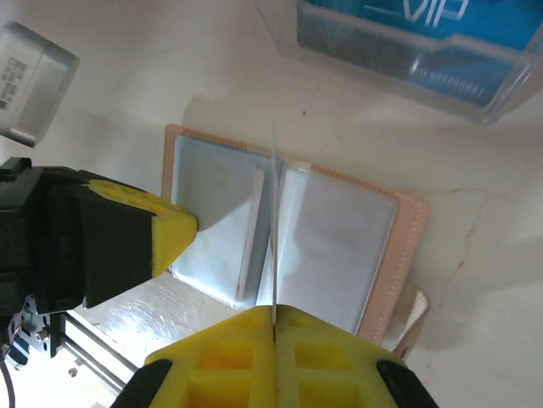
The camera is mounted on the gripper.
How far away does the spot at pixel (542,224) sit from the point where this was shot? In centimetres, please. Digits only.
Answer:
13.2
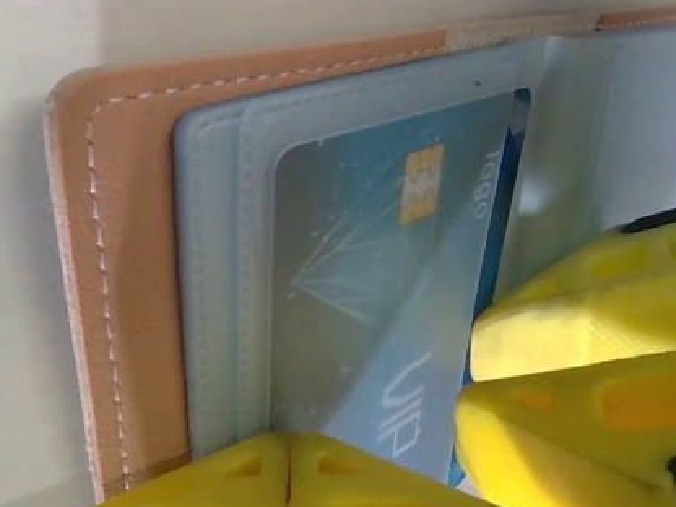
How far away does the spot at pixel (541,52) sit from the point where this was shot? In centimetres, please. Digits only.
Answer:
11.0
